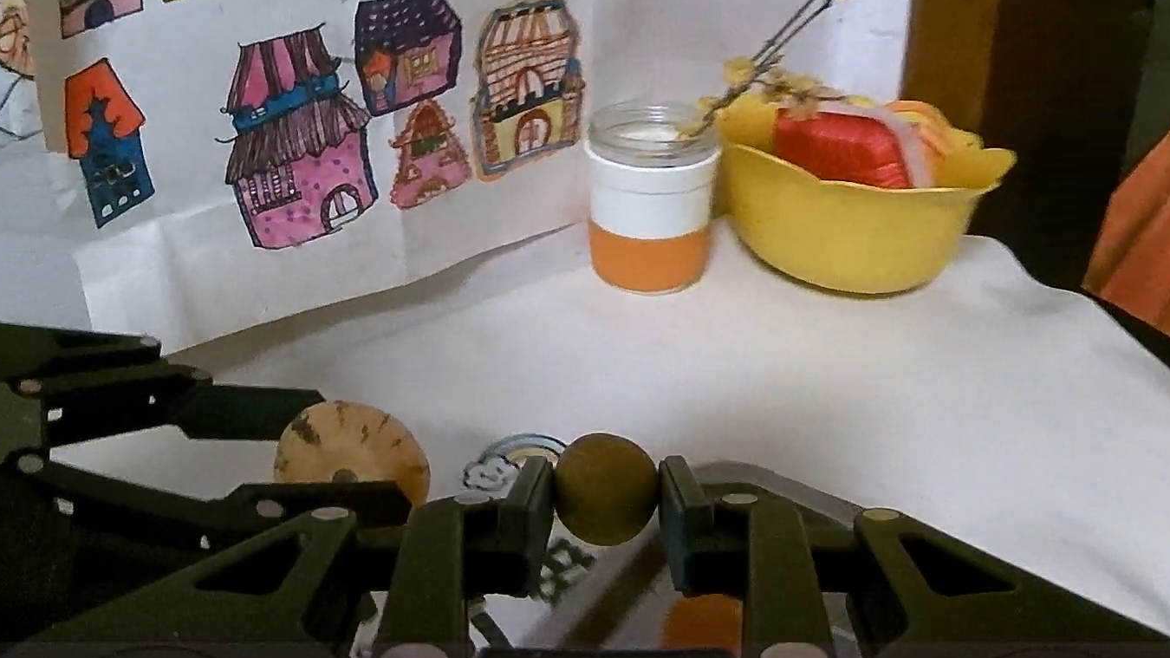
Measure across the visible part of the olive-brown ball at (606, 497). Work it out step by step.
Physical span ≈ 2.5 cm
Edge pixels: (606, 433), (606, 546)
Span in pixels = 546 - 433 = 113 px
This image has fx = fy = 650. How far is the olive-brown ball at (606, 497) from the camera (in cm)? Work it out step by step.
Distance = focal length × physical span / span in pixels = 650 × 2.5 / 113 = 14.4 cm
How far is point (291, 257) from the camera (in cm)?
31.9
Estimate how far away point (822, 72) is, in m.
0.527
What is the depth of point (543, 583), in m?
0.245
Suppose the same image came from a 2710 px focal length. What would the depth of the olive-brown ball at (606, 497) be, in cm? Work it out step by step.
Distance = focal length × physical span / span in pixels = 2710 × 2.5 / 113 = 60.0 cm
